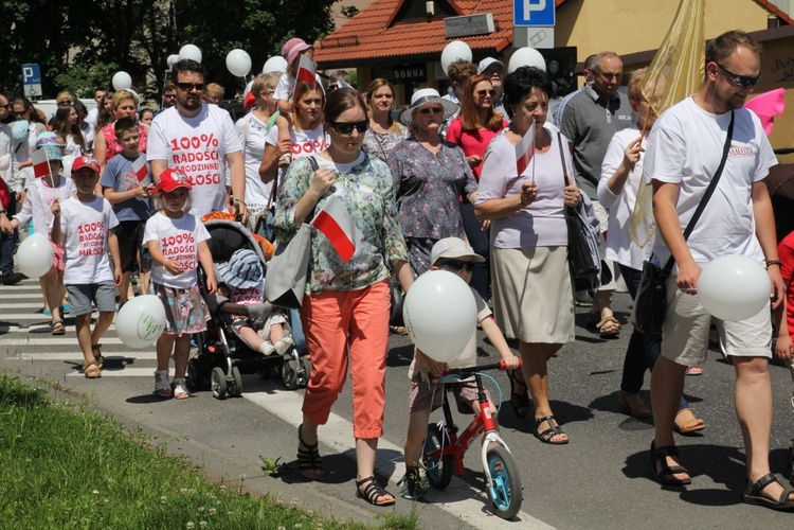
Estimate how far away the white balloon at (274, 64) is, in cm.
1360.5
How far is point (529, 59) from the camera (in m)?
11.656
